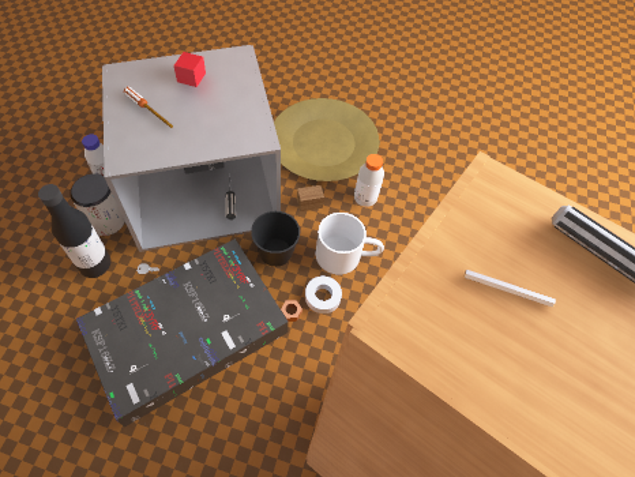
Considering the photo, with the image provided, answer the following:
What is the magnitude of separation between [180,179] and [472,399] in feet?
2.790

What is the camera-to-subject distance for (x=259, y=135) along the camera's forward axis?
80.4 cm

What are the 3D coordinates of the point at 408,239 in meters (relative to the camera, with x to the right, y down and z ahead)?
(0.173, 0.000, 1.000)

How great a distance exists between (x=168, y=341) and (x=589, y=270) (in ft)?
2.112

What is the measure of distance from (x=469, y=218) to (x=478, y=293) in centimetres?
5.5

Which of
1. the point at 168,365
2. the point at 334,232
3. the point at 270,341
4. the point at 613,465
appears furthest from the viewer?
the point at 334,232

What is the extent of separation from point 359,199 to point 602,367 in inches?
29.00

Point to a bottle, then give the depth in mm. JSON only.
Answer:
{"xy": [75, 233], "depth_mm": 793}

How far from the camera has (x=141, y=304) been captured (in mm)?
839

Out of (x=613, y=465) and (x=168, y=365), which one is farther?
(x=168, y=365)

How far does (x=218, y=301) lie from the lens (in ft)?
2.794

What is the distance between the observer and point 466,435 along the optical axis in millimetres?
303

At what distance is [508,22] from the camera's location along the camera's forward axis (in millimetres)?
1358

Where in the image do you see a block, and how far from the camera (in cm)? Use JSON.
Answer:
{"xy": [310, 198], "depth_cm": 98.8}

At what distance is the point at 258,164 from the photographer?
3.480 feet

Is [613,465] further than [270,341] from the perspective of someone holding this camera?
No

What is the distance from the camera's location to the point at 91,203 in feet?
2.841

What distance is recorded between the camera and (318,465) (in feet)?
2.396

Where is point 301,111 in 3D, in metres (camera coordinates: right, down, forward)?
(-0.036, -0.288, 1.137)
